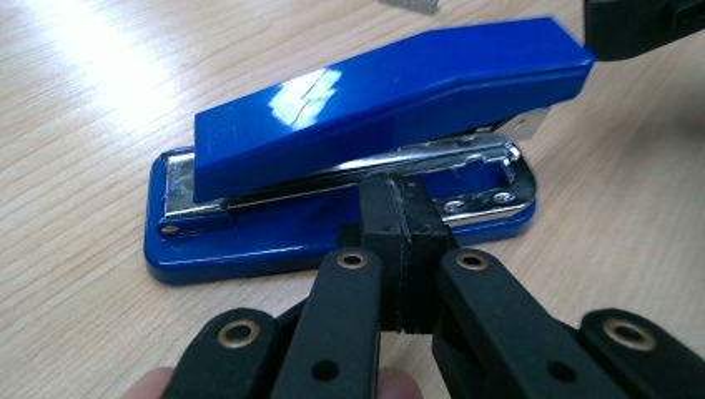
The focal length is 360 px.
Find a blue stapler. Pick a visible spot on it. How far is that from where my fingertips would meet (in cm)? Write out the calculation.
Where the fingertips would meet: pixel (384, 206), depth ≈ 11.2 cm
Blue stapler: pixel (418, 110), depth ≈ 9.1 cm
Ahead = object depth − fingertip depth = 9.1 − 11.2 = -2.1 cm
Right of the fingertips ≈ 0.7 cm
Down from the fingertips ≈ -2.4 cm
Total distance = √(ahead² + right² + down²) = √((-2.1)² + 0.7² + (-2.4)²) = 3.3 cm
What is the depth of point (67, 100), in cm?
15.4
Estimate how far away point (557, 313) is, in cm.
11.6
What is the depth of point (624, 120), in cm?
17.5
